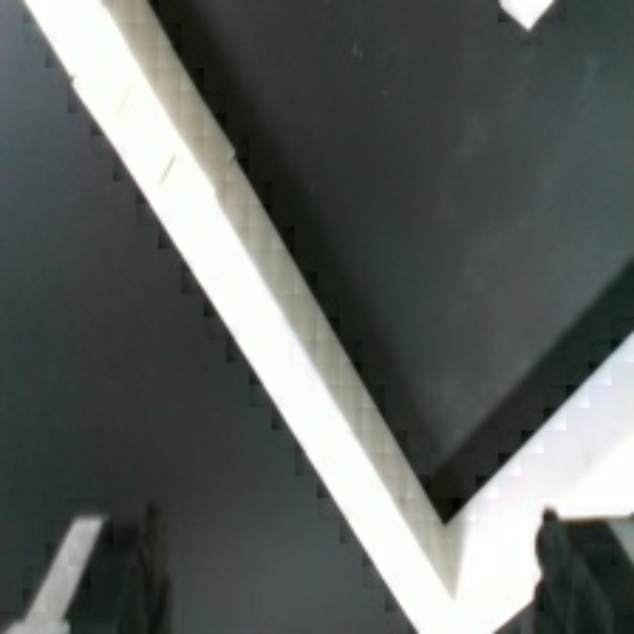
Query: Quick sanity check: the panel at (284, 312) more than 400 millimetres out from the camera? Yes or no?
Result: No
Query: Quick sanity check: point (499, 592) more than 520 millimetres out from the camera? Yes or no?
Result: No
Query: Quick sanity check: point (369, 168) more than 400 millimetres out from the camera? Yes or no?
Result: No
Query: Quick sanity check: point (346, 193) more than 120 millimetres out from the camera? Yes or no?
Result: Yes
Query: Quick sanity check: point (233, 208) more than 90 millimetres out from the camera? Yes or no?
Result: Yes
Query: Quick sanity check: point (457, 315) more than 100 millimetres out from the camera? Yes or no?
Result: Yes
